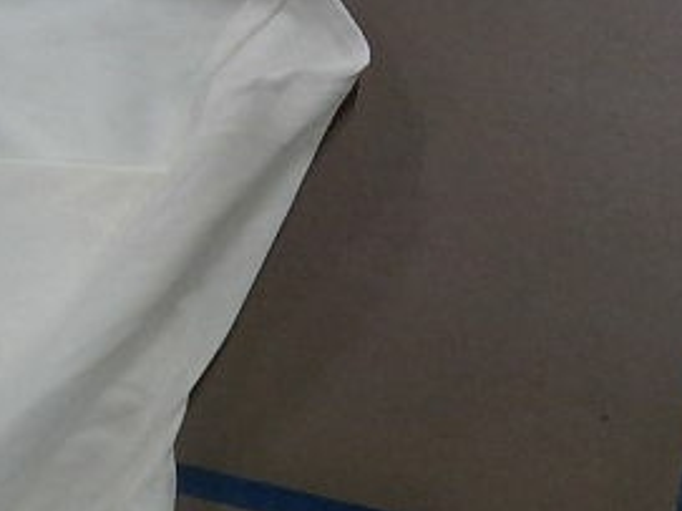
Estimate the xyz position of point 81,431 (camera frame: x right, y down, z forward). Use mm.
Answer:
(-86, 58, 389)

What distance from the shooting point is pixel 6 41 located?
0.433 meters

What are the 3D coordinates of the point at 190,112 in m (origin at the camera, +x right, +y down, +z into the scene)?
(-0.054, -0.052, 0.422)

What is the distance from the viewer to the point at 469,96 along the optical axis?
1.358ft

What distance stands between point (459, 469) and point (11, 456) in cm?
14.8

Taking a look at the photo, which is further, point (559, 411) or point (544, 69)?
point (544, 69)

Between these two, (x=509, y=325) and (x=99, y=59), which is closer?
(x=509, y=325)

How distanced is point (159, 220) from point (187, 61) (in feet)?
0.252

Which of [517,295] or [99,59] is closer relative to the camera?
[517,295]

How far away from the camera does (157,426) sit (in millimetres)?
390

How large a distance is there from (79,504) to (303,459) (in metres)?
0.075

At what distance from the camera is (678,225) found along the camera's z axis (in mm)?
396

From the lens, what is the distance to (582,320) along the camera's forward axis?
1.286 feet

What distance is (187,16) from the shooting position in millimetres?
429

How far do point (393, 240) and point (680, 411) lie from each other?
11.3 cm

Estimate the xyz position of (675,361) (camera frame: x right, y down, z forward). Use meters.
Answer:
(0.112, 0.036, 0.386)

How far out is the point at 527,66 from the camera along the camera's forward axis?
415 millimetres

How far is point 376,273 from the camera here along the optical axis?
15.86 inches

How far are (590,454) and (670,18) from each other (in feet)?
0.519

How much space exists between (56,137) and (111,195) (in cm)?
3.1

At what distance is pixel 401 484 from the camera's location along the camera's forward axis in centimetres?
38.5
